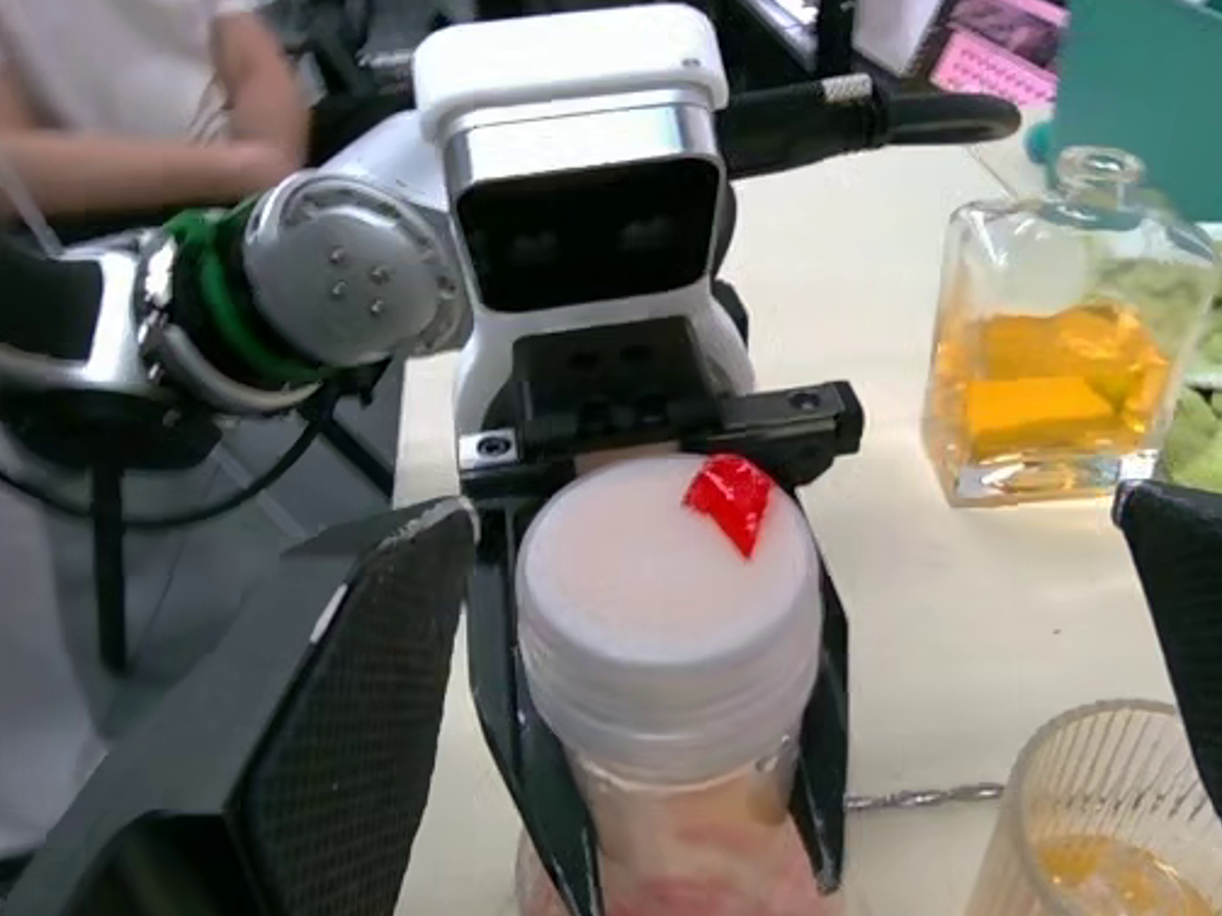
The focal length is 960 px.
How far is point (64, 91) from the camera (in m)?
0.945
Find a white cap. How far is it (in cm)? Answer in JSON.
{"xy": [671, 647], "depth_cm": 10.7}
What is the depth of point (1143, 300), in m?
0.353
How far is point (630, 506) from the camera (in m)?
0.121
